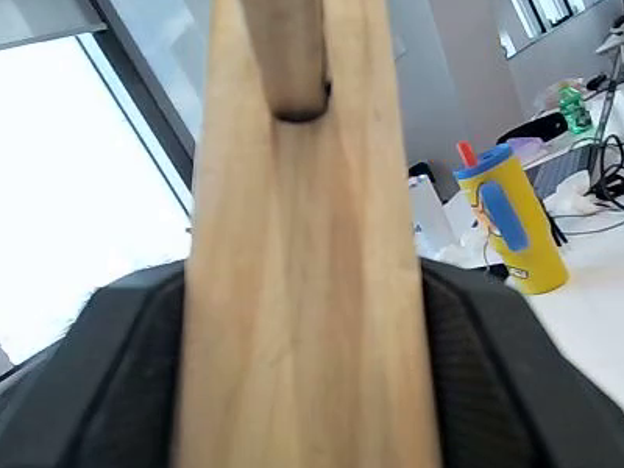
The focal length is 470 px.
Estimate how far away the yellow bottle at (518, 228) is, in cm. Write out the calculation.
Real size ≈ 21.6 cm
Edge pixels: (480, 156), (551, 290)
Size in the image = √((551 - 480)² + (290 - 156)²) = 152 px
Depth = focal length × real size / size in the image = 470 × 21.6 / 152 = 66.8 cm
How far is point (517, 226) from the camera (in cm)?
63.5
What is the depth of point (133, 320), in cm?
6.6
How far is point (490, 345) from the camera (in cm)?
6.1
